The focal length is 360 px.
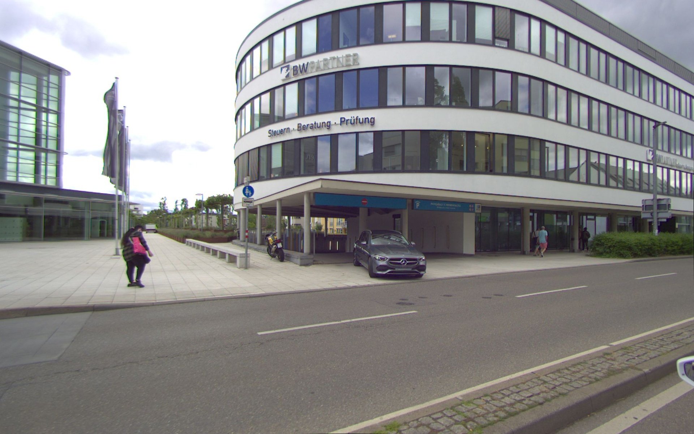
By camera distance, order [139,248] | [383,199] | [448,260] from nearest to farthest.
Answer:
[139,248]
[448,260]
[383,199]

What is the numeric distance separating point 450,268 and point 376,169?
9397 millimetres

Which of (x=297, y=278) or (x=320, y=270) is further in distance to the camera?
(x=320, y=270)

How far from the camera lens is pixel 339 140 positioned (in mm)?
22661

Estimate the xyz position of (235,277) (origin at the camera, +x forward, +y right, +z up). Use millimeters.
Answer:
(9570, -3071, -1503)

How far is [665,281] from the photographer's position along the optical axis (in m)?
9.98

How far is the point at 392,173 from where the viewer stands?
67.7 feet

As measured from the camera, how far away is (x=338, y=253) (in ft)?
55.0

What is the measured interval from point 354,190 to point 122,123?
17834mm

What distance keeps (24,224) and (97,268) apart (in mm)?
43182

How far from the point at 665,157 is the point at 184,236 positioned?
137 ft

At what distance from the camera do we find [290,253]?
49.3 ft

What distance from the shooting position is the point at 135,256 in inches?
357

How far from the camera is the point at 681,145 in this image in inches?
1352

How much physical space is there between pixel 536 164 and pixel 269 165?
57.3ft

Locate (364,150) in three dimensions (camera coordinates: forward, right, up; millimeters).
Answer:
(26002, 1079, 4841)

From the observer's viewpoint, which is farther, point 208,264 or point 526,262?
point 526,262

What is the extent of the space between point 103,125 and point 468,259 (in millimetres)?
18918

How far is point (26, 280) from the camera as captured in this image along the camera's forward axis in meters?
8.02

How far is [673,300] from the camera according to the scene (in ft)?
23.6

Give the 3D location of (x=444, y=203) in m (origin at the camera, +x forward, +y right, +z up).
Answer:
(18.31, 4.86, 0.78)

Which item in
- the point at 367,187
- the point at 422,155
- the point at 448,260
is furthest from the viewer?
the point at 422,155

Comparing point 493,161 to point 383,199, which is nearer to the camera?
point 383,199
